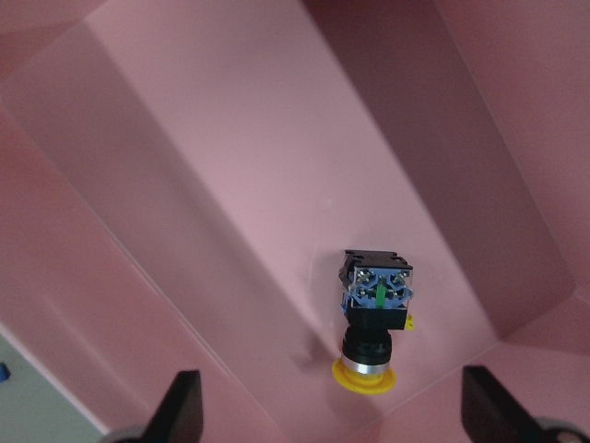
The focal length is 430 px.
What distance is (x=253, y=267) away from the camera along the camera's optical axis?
25.6 centimetres

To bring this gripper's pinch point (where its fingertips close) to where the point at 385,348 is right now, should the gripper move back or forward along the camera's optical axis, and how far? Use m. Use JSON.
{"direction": "forward", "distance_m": 0.085}

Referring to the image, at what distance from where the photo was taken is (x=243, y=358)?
10.65 inches

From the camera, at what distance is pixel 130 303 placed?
22.3 cm

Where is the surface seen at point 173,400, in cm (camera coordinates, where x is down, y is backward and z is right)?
(5.1, -12.4, -3.6)

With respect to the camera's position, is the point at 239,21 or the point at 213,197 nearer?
the point at 239,21

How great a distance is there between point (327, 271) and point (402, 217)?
5.5cm

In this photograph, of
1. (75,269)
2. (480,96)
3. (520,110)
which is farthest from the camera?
(480,96)

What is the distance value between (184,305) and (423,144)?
16.9cm

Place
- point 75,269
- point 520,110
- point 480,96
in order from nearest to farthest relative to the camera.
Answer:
1. point 75,269
2. point 520,110
3. point 480,96

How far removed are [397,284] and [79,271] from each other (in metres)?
0.163

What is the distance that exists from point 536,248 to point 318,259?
0.456 ft

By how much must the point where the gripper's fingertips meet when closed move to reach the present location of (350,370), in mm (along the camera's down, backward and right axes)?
(29, -91, 20)

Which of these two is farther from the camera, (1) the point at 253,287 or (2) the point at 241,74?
(1) the point at 253,287

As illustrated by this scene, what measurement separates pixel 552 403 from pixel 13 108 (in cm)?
33.0

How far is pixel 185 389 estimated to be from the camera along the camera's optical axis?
5.10 inches

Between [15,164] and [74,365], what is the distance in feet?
0.337

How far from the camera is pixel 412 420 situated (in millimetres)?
280

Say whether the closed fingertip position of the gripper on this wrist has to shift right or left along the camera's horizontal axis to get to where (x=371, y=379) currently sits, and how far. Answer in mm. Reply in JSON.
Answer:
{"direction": "right", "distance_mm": 32}

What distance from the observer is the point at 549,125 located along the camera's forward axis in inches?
8.17

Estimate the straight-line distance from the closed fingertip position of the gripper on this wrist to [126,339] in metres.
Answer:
0.102

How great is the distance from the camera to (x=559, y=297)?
28.1 cm

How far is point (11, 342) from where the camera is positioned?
150 mm

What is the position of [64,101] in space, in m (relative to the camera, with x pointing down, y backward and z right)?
(-0.063, -0.222, -0.120)

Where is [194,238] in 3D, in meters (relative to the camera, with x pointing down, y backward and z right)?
(0.009, -0.248, -0.058)

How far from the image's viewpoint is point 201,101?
0.229m

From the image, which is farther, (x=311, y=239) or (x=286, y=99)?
(x=311, y=239)
